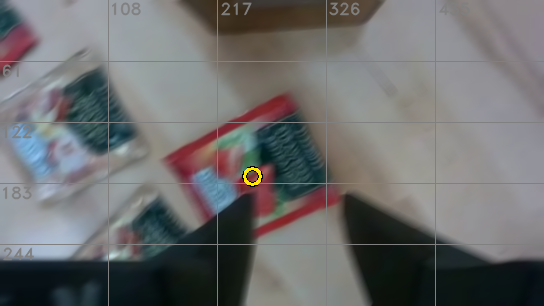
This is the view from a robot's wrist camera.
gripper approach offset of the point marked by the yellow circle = 4.0 cm
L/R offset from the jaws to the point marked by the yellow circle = 2.2 cm to the left
